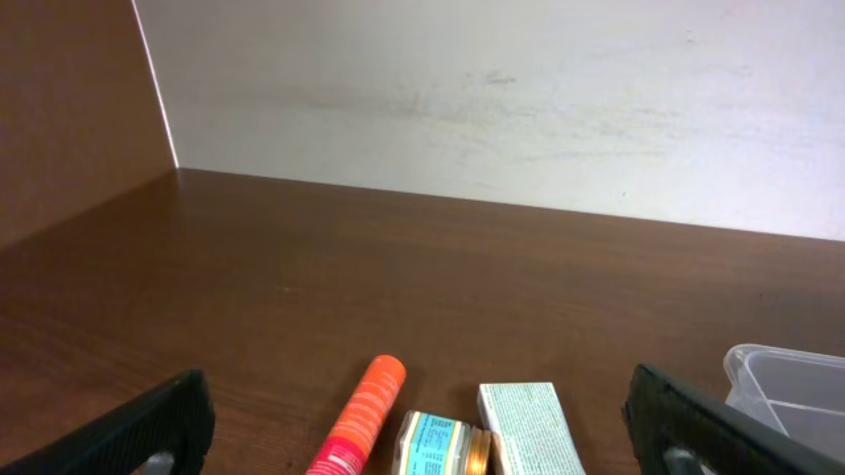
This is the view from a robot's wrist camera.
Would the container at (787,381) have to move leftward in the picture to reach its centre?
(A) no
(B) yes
B

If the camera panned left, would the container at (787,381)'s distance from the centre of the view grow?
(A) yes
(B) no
A

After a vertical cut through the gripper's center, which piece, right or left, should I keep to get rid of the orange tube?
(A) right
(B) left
A

